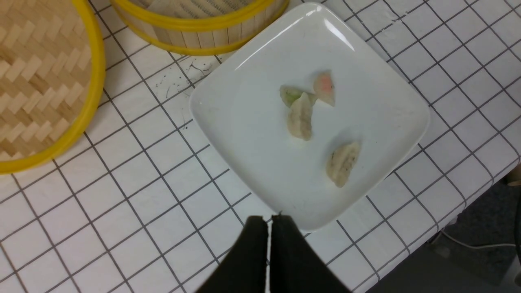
Before I do anything, I need to know how wide the plate located at 308,44 is. Tell me briefly.
The estimated width of the plate located at 308,44 is 23.4 centimetres.

